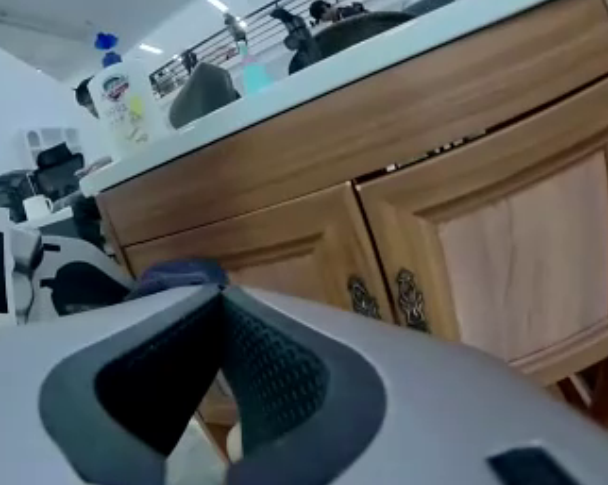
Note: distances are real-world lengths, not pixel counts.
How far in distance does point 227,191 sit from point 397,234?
0.502 feet

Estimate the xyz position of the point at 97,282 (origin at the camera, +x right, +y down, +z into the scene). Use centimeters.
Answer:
(-16.9, 4.4, 20.8)

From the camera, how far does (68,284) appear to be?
0.594 feet

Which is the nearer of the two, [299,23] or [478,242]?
[478,242]

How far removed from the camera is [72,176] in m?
1.863

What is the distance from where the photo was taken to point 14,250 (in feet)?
0.409

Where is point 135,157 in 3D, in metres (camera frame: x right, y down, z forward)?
(-0.179, -0.084, 0.260)

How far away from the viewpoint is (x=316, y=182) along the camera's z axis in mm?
239

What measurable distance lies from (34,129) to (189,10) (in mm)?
4300

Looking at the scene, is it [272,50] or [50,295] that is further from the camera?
[272,50]

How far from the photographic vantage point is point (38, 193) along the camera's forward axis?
5.968ft

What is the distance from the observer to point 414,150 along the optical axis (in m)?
0.218

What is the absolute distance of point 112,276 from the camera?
0.703ft

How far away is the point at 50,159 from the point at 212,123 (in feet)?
8.782

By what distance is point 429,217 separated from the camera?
23.8cm

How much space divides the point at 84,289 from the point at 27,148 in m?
4.092

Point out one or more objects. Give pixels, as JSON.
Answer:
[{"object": "cabinet doors", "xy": [529, 225]}]

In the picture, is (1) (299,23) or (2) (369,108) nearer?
(2) (369,108)
